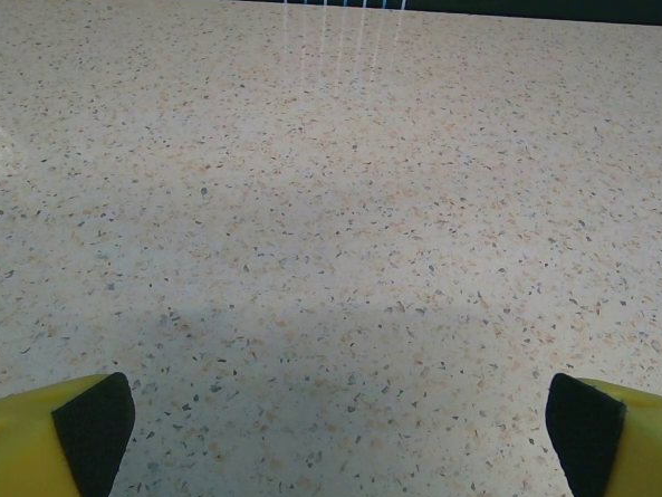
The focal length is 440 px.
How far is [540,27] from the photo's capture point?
40.5 cm

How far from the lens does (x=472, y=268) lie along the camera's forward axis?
0.712 ft

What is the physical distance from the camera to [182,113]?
0.911ft

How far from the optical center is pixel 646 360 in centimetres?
19.2

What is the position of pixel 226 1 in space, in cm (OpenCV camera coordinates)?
(-9.4, -22.1, 38.3)

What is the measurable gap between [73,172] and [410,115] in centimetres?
21.1

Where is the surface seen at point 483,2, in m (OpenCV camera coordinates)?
(0.148, -0.237, 0.411)

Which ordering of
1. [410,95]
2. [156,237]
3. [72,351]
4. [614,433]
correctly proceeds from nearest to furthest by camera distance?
[614,433], [72,351], [156,237], [410,95]

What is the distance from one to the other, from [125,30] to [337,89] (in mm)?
180

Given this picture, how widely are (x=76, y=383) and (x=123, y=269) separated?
0.414 feet

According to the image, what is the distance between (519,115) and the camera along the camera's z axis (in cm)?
30.7

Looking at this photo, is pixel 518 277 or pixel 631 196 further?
pixel 631 196

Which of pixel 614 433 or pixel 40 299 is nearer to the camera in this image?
pixel 614 433

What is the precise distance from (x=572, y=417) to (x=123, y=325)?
0.547ft

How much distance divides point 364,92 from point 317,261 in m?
0.157

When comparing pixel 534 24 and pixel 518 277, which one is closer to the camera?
pixel 518 277

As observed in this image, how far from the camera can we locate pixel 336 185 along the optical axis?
0.247m

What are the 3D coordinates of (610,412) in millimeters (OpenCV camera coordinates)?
(49, 29, 76)

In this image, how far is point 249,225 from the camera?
0.733ft

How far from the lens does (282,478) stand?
15.2 centimetres

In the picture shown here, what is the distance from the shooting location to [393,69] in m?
0.332

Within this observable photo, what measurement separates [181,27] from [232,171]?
182 millimetres

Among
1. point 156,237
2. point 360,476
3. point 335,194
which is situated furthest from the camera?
point 335,194
